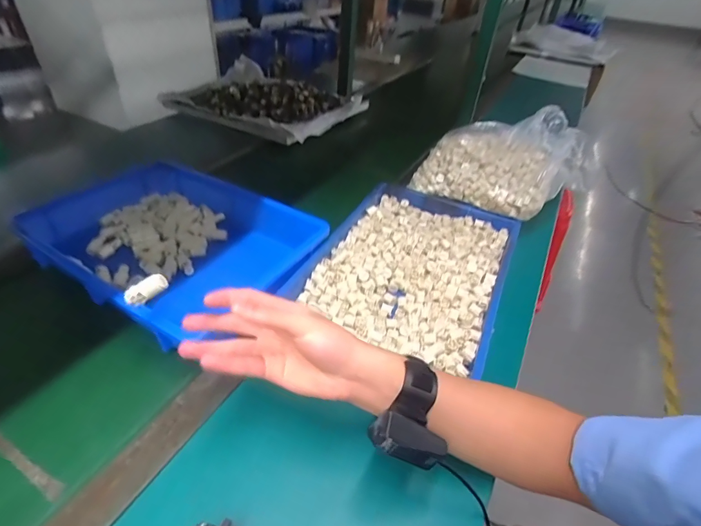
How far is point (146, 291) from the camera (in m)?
0.403
